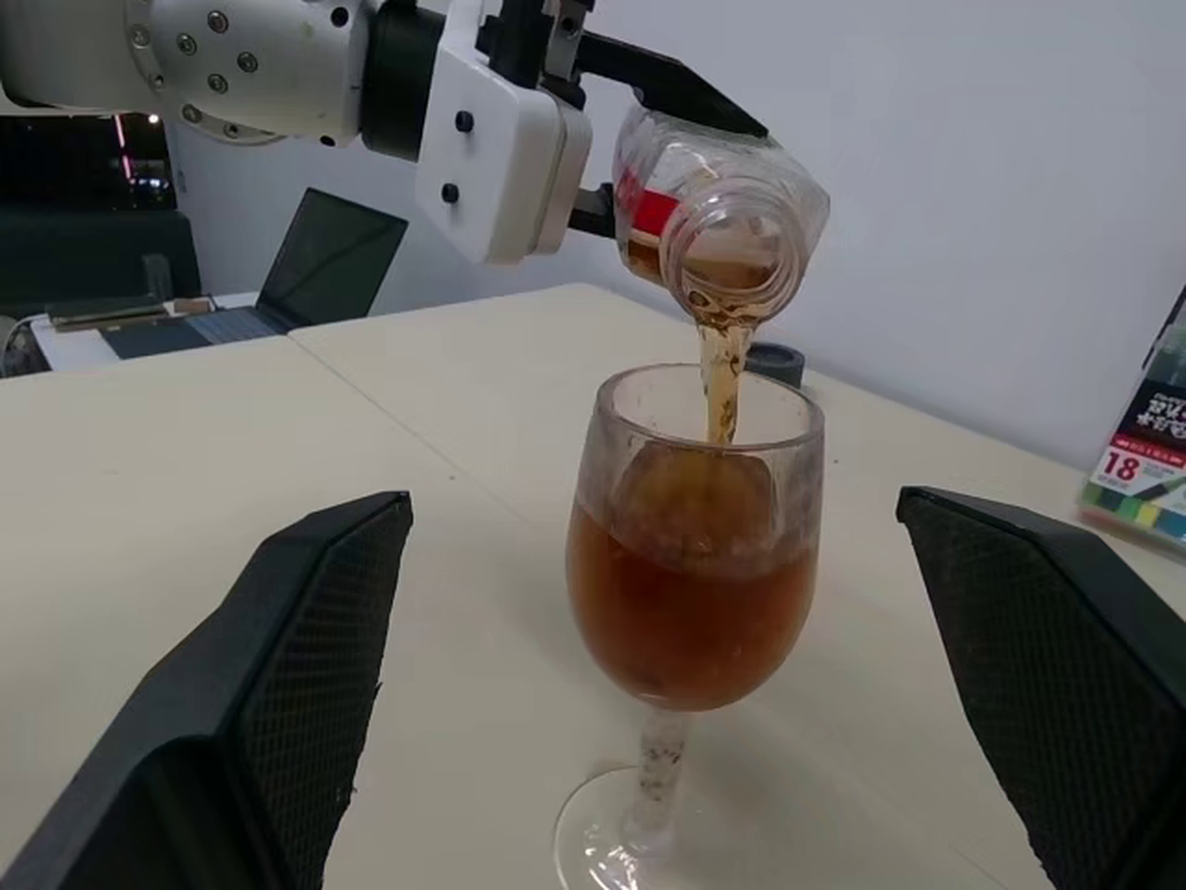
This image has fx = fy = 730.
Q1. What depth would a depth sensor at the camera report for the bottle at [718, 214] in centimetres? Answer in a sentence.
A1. It's roughly 18.2 centimetres from the lens.

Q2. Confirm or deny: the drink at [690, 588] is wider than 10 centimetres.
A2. no

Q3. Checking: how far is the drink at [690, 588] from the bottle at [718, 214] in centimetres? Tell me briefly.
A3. Best guess: 9.3 centimetres.

